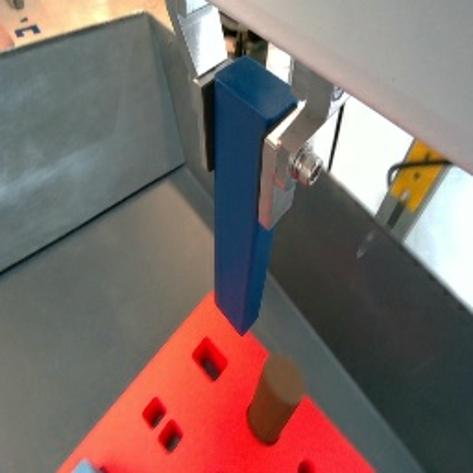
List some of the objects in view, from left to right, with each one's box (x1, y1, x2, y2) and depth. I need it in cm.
1. red board with holes: [57, 294, 373, 473], 29.4 cm
2. brown cylindrical peg: [248, 355, 305, 443], 21.4 cm

